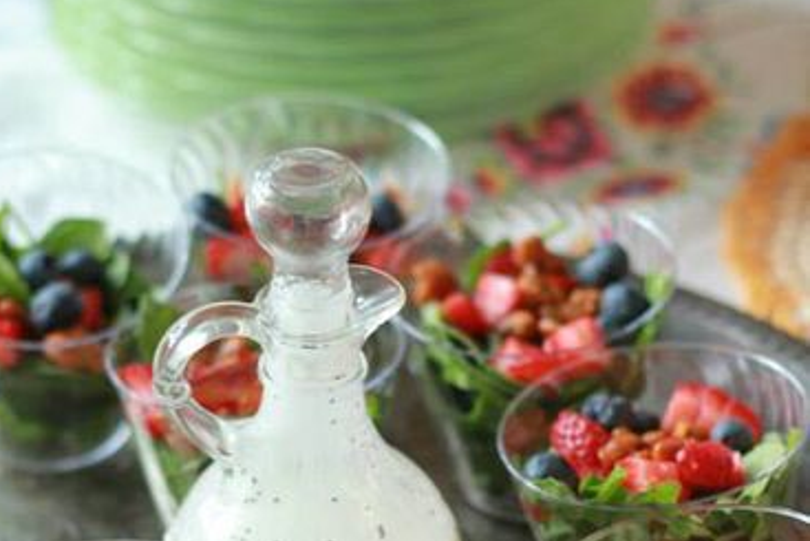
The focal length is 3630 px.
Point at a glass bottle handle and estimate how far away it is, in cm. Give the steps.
Location: (179, 363)
Opposite edges: (193, 442), (210, 303)
Size in pixels = sqrt((210 - 193)^2 + (442 - 303)^2) = 140 px
Actual size: about 3.6 cm
Distance = focal length * actual size / size in pixels = 3630 * 3.6 / 140 = 93.3 cm
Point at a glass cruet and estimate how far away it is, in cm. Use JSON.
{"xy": [310, 433], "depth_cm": 95.6}
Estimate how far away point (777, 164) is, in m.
1.253
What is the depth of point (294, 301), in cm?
92.9
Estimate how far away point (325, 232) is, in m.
0.910
